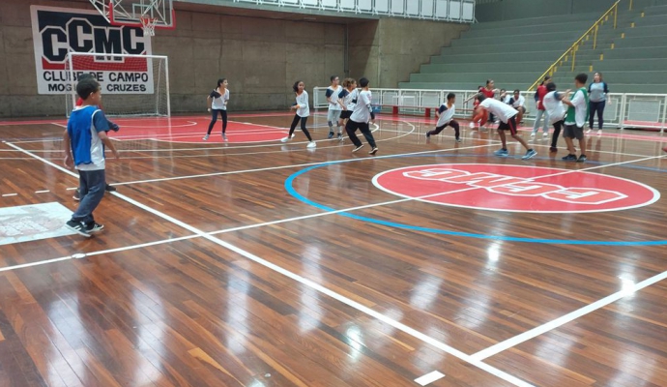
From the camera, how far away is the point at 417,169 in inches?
386

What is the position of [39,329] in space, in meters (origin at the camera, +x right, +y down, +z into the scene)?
(-1.92, 0.89, 3.55)

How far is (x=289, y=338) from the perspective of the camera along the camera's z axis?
11.3ft

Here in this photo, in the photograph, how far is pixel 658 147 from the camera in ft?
43.8

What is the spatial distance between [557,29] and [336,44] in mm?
10997

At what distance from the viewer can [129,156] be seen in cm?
1112

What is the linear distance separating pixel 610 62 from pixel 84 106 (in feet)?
73.4

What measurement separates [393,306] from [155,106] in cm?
2228

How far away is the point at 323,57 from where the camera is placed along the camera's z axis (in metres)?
28.6

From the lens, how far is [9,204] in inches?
270

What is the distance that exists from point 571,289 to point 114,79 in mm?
22031

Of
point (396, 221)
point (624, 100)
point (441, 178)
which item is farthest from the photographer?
point (624, 100)

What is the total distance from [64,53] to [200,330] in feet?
70.9

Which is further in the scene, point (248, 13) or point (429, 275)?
point (248, 13)

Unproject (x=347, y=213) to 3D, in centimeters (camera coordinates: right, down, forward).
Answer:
(17, 24, 664)

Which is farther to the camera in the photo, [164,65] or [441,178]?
[164,65]

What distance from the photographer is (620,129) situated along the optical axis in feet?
59.7

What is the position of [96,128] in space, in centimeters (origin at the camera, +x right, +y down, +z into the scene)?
(-240, -66, 547)

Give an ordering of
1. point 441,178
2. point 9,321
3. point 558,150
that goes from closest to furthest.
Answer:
point 9,321
point 441,178
point 558,150

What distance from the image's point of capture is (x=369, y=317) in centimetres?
375

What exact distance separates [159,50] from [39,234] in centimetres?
1973

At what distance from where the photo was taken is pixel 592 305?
156 inches

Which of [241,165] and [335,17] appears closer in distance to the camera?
[241,165]
